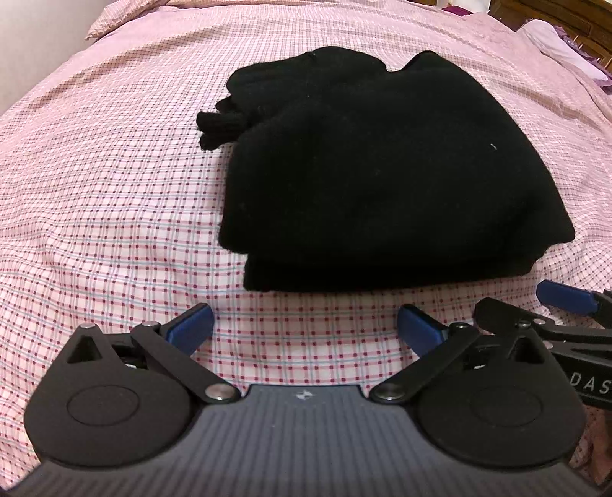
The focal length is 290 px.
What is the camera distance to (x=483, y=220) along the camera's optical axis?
0.106 meters

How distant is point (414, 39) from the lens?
1.277ft

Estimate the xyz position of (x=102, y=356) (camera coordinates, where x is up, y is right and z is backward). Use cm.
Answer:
(-3.5, -6.3, -6.8)

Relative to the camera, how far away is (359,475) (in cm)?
3.7

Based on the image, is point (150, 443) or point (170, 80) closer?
point (150, 443)

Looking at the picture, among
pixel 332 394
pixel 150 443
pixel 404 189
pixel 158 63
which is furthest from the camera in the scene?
pixel 158 63

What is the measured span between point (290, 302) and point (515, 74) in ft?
1.812

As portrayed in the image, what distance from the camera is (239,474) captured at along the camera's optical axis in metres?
0.037

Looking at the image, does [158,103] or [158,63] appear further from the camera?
[158,63]

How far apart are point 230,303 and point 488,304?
0.132 m

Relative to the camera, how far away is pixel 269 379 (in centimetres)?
12.7

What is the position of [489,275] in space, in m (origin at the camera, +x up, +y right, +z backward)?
(-0.019, 0.102, -0.137)

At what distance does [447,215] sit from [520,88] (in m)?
0.450

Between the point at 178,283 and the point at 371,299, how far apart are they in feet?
0.342

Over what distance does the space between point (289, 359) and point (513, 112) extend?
0.368 metres

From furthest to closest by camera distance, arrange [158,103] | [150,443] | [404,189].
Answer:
[158,103], [404,189], [150,443]

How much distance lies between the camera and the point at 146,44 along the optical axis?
348 mm

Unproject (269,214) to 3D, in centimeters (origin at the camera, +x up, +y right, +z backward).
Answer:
(1.0, -1.4, -10.8)

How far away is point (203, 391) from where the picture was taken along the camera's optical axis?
60mm

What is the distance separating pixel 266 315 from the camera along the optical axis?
14.1 centimetres

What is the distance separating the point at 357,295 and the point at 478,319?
0.067 meters

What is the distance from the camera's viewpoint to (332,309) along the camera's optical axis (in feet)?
0.473

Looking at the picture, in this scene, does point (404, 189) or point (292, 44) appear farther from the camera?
point (292, 44)
